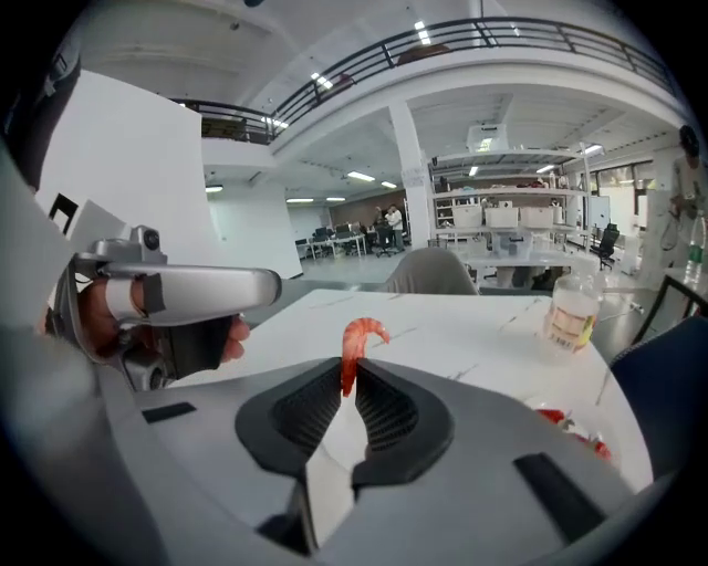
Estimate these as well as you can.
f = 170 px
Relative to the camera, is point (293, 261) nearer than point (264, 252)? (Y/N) N.
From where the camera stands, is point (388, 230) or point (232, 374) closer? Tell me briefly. Looking at point (388, 230) and point (232, 374), what sits nearer the lens is point (232, 374).
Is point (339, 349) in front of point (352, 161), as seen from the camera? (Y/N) Y.
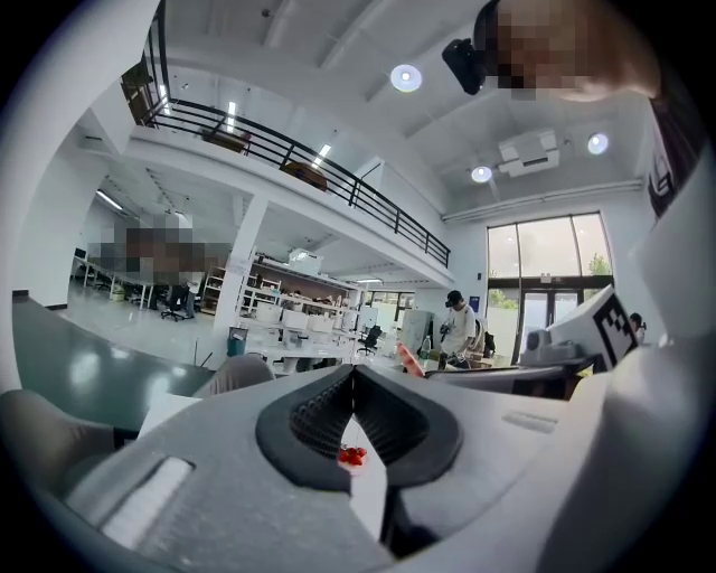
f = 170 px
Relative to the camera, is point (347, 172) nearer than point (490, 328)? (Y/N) Y.
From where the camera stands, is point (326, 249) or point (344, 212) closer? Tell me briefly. Looking at point (326, 249) and point (344, 212), what sits nearer the lens is point (344, 212).
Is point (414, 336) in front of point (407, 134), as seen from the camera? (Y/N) N.
